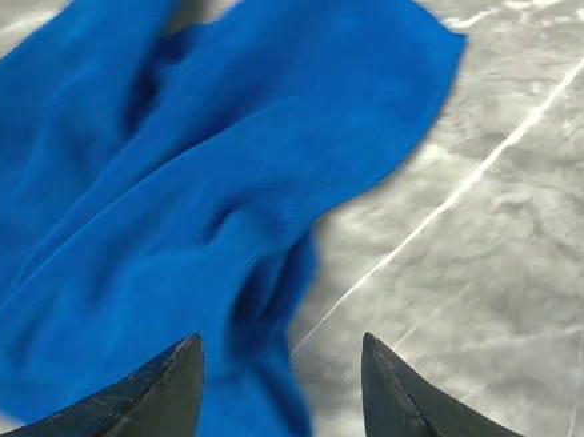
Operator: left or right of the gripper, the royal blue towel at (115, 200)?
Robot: left
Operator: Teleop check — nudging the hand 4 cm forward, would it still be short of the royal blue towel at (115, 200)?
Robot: yes
